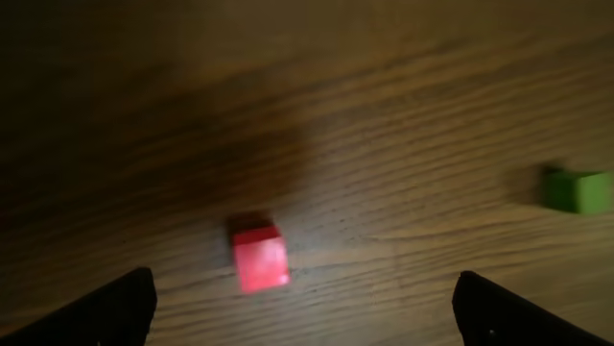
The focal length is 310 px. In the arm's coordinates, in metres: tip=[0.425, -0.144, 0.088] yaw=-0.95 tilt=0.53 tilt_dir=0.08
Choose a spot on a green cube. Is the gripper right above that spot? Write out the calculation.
Green cube: pixel (577, 190)
Going straight down, the gripper lands at: (270, 237)
Gap right in the image ≈ 0.208 m
Gap up in the image ≈ 0.024 m
Image right, in the arm's axes = (cos(yaw), sin(yaw)) = (cos(-0.95), sin(-0.95)) = (0.582, -0.813)
Image up, in the arm's axes = (-sin(yaw), cos(yaw)) = (0.813, 0.582)
Move = gap right × image right + gap up × image up = 0.208 × (0.582, -0.813) + 0.024 × (0.813, 0.582) = (0.141, -0.155) m
New position = tip + move = (0.425, -0.144) + (0.141, -0.155) = (0.566, -0.299) m
Length of the move = √(0.141² + (-0.155)²) = 0.210 m
Lined up (within 0.02 m)? 0.210 ≥ 0.02, so no
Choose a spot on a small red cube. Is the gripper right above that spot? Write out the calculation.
Small red cube: pixel (261, 256)
Going straight down, the gripper lands at: (270, 237)
Gap right in the image ≈ -0.005 m
Gap up in the image ≈ -0.010 m
Image right, in the arm's axes = (cos(yaw), sin(yaw)) = (cos(-0.95), sin(-0.95)) = (0.582, -0.813)
Image up, in the arm's axes = (-sin(yaw), cos(yaw)) = (0.813, 0.582)
Move = gap right × image right + gap up × image up = -0.005 × (0.582, -0.813) + (-0.010) × (0.813, 0.582) = (-0.011, -0.002) m
New position = tip + move = (0.425, -0.144) + (-0.011, -0.002) = (0.414, -0.146) m
Length of the move = √((-0.011)² + (-0.002)²) = 0.011 m
Lined up (within 0.02 m)? 0.011 < 0.02, so yes
